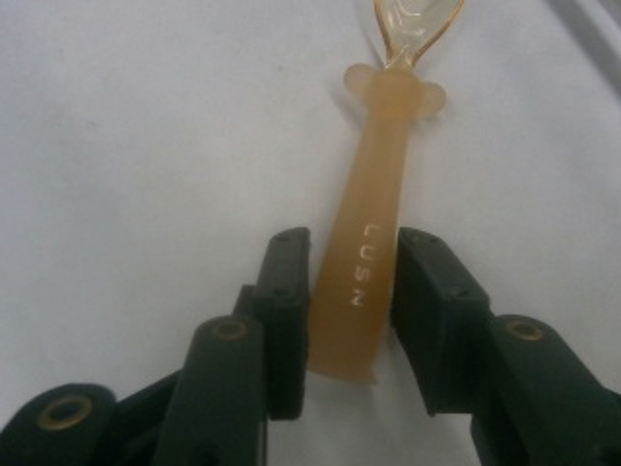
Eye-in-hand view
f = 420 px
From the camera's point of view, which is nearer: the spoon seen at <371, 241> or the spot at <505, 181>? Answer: The nearer one is the spoon seen at <371, 241>.
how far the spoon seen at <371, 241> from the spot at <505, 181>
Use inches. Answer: I get 1.9 in.
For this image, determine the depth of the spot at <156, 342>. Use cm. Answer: It's roughly 11.1 cm from the lens.
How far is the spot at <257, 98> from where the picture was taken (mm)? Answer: Somewhere near 120 mm.
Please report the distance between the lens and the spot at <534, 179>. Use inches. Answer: Roughly 4.4 in from the viewpoint.
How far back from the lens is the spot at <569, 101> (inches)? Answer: The camera is 4.5 in from the spot at <569, 101>.
